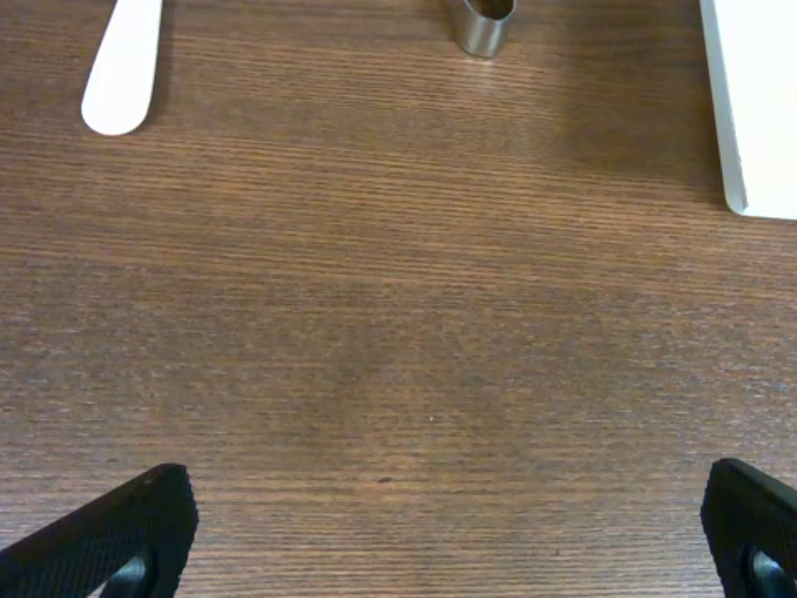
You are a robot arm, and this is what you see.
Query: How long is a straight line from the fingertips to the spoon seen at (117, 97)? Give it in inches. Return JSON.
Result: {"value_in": 7.4}
